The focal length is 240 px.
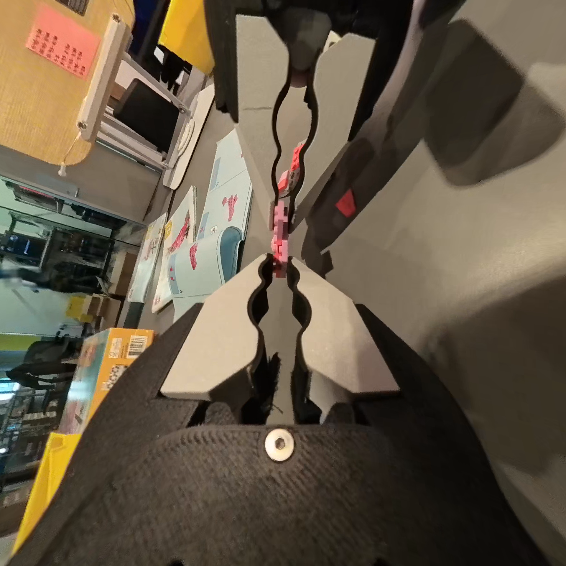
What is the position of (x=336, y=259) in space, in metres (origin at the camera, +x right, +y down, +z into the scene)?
(0.039, -0.017, 0.172)

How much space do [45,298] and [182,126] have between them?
6.49m

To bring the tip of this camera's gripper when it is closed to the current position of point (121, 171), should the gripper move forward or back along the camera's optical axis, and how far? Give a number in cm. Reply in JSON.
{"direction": "forward", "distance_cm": 347.3}

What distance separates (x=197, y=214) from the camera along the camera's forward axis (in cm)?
39.0

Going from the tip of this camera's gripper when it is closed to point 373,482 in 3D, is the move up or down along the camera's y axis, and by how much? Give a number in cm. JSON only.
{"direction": "down", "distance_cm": 5.3}

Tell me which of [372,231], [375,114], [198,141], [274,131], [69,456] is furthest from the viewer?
[198,141]

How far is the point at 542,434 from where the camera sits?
88 mm

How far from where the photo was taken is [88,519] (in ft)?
0.13

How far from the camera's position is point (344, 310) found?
0.304 feet

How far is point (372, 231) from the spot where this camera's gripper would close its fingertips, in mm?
62

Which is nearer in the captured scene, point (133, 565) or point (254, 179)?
point (133, 565)

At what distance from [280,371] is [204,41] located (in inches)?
24.48

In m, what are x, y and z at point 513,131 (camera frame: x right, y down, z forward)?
(0.112, -0.074, 0.116)

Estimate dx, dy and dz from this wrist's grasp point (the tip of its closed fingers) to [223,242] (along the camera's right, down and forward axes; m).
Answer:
(-0.062, -0.028, 0.098)

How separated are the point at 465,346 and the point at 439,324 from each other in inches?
0.55

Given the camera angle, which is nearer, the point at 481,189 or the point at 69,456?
the point at 481,189

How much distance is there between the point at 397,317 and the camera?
134 mm

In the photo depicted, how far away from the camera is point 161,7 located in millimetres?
1619

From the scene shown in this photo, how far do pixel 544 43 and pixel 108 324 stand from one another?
10.627ft

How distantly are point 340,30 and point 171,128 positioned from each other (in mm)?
3150

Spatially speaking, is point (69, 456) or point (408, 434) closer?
point (408, 434)

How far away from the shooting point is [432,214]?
0.438 ft

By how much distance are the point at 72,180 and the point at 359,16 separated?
4606 mm

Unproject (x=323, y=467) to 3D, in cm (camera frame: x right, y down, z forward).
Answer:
(0.8, 3.6, 4.7)

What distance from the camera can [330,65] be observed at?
0.12 meters

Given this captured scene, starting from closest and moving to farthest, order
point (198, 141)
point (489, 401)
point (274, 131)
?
1. point (489, 401)
2. point (274, 131)
3. point (198, 141)

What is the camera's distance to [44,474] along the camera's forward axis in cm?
24.8
